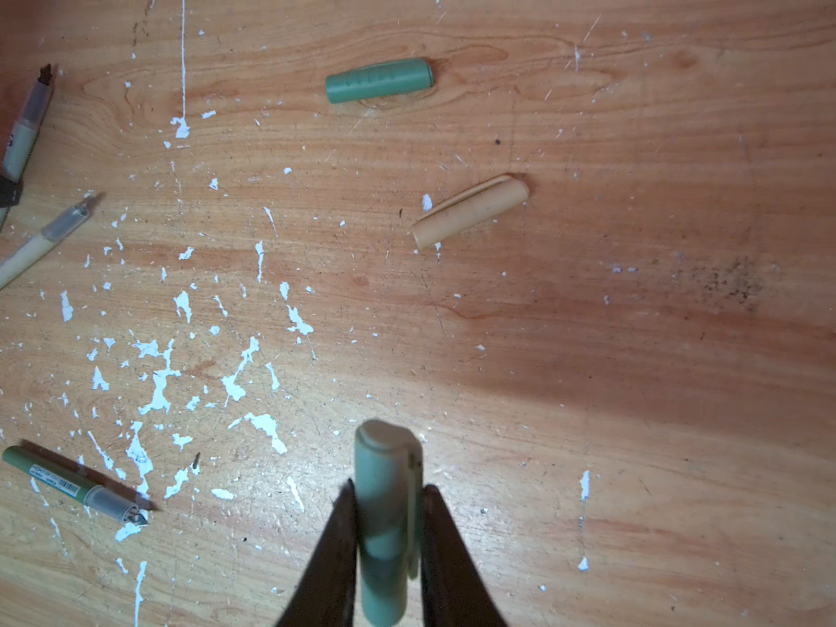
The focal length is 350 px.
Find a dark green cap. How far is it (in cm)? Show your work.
Pixel: (396, 77)
Opposite edges: (326, 87), (431, 72)
Size in the image = √((431 − 326)² + (87 − 72)²) = 106 px
True size ≈ 5.8 cm
Distance from the camera = focal length × true size / size in the image = 350 × 5.8 / 106 = 19.2 cm
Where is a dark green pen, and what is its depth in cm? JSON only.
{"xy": [93, 495], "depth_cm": 21.7}
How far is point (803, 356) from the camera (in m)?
0.148
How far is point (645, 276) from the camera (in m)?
0.163
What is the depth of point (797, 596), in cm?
14.4
